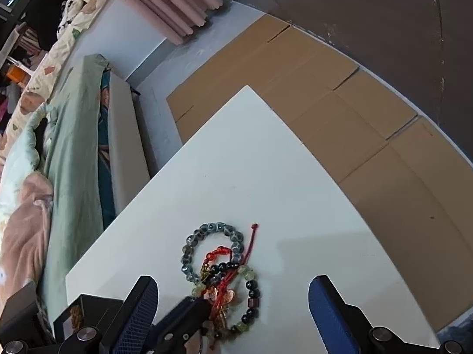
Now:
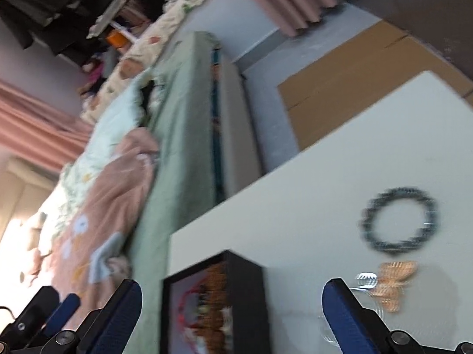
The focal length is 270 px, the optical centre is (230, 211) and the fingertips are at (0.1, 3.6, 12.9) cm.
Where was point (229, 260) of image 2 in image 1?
[83, 303]
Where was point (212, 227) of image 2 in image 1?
[88, 267]
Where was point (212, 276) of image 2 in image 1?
[74, 317]
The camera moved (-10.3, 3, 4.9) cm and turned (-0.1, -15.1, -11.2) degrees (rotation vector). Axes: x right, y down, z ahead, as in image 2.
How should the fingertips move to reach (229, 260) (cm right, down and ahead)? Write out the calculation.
Same point in image 1: (83, 303)
Lens distortion: too large to triangulate
Depth ≈ 23.6 cm
Right of the camera = (x - centre x) * depth / focal length = (229 - 230) * 23.6 / 270 = -0.1 cm
Down from the camera = (y - centre y) * depth / focal length = (260 - 211) * 23.6 / 270 = 4.3 cm
Offset = (right, down, depth) - fingertips = (-0.1, 4.3, 23.6) - (0.1, 3.6, 12.9) = (-0.2, 0.7, 10.7) cm
Between the fingers? no
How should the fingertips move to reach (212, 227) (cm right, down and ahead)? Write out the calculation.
Same point in image 1: (88, 267)
Lens distortion: too large to triangulate
Depth ≈ 36.8 cm
Right of the camera = (x - centre x) * depth / focal length = (212 - 230) * 36.8 / 270 = -2.5 cm
Down from the camera = (y - centre y) * depth / focal length = (227 - 211) * 36.8 / 270 = 2.2 cm
Offset = (right, down, depth) - fingertips = (-2.5, 2.2, 36.8) - (0.1, 3.6, 12.9) = (-2.6, -1.4, 23.9) cm
Between the fingers? no
